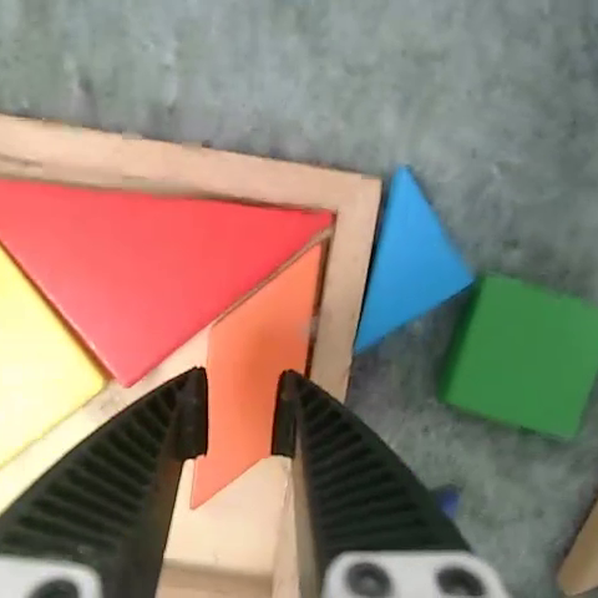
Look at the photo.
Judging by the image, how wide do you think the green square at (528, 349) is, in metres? It's about 0.036 metres across.
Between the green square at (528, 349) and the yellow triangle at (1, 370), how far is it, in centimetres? It comes to 13.6 centimetres.
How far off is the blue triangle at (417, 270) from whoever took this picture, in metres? 0.142 metres or so.
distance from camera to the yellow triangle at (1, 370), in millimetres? 148 millimetres.
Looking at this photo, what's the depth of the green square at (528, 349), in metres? 0.145 metres, roughly.
